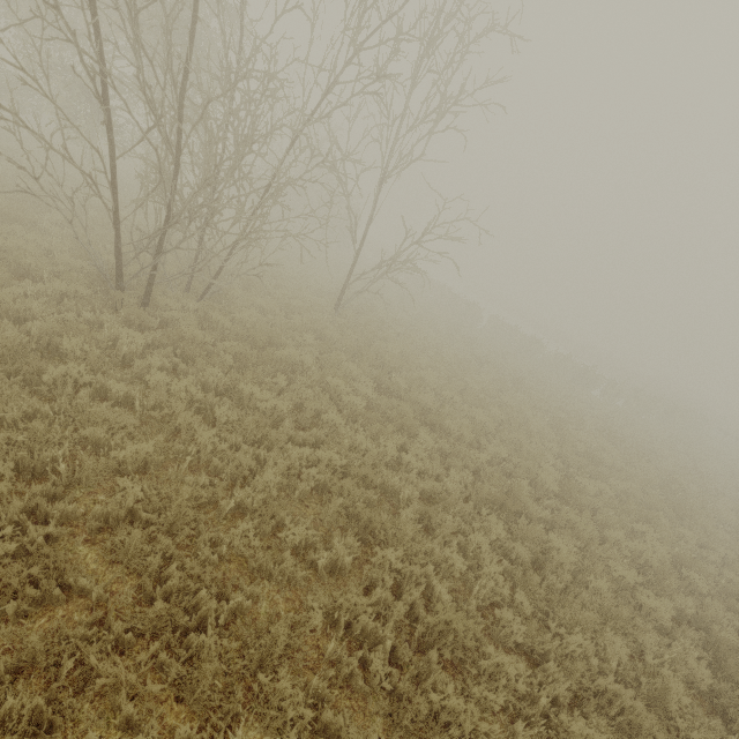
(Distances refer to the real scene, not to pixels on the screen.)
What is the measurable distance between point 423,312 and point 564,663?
19.3m

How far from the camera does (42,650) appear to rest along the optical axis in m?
3.07

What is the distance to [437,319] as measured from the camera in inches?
920

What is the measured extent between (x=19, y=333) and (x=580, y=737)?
953cm

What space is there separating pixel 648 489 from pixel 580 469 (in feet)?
13.1

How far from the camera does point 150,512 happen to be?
14.9 feet

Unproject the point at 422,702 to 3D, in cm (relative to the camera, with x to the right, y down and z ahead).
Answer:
(53, 334, 371)

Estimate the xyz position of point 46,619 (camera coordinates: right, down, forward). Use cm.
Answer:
(-298, 231, 341)

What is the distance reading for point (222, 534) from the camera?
15.3 feet

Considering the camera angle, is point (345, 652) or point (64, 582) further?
point (345, 652)

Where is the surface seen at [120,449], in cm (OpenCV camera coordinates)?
(-349, 112, 518)

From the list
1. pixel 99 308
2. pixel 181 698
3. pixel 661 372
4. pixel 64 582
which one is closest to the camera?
pixel 181 698

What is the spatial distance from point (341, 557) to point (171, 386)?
424 cm

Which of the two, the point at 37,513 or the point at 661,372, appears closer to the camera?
the point at 37,513

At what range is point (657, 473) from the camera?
603 inches

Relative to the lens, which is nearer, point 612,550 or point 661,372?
point 612,550

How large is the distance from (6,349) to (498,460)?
10.2 metres

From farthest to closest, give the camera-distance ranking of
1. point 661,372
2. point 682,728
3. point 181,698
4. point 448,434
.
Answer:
point 661,372
point 448,434
point 682,728
point 181,698

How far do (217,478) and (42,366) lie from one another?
3218 mm

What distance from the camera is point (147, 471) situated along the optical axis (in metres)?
5.24

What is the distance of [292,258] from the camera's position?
19531 mm

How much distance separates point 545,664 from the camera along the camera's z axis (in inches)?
195

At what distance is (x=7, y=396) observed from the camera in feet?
16.2
